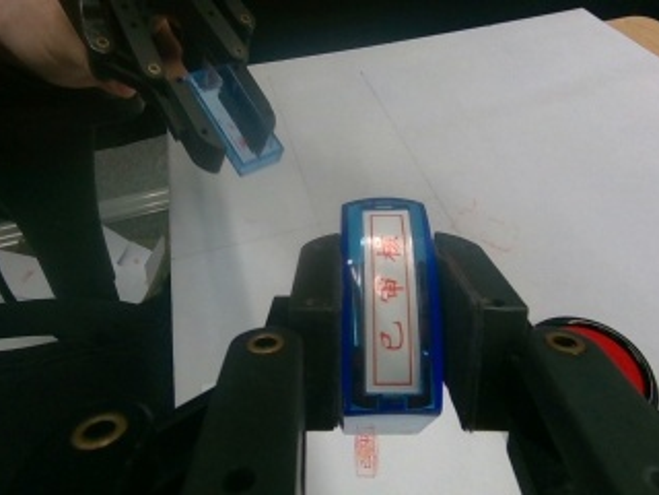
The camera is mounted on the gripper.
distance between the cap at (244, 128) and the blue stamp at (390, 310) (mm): 153
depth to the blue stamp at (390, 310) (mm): 87
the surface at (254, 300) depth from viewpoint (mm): 291
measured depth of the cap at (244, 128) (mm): 213
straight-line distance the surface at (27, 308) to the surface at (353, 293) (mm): 396
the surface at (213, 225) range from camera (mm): 338
